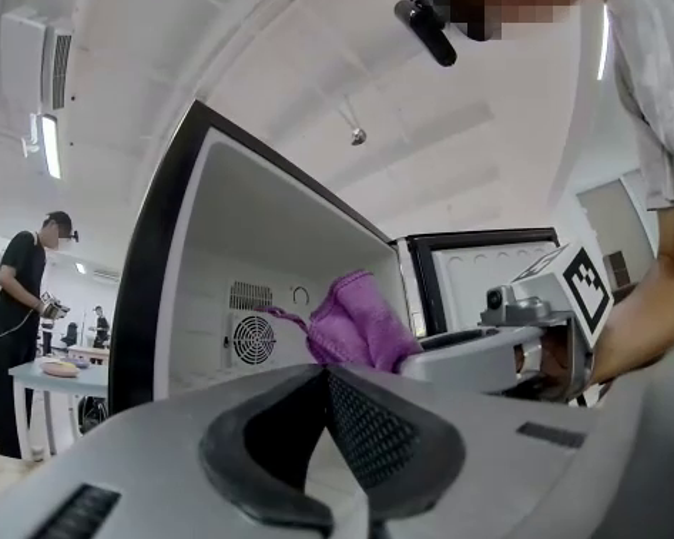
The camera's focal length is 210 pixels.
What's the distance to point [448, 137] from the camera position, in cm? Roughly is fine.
I'd estimate 275 centimeters.
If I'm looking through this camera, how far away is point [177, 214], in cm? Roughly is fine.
Looks like 11 centimeters.
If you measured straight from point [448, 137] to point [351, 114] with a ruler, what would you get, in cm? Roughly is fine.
I'd say 161 centimeters.
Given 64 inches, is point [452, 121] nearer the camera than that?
No.
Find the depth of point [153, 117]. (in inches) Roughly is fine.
71 inches.
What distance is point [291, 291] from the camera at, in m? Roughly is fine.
The camera is 0.46 meters from point [291, 291].
